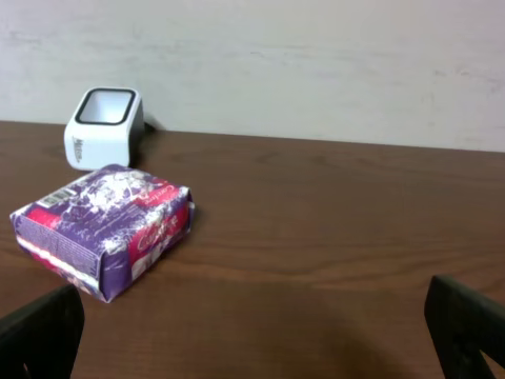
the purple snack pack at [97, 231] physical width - 4.9 inches
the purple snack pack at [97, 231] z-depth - 11.1 inches
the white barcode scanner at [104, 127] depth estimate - 17.9 inches
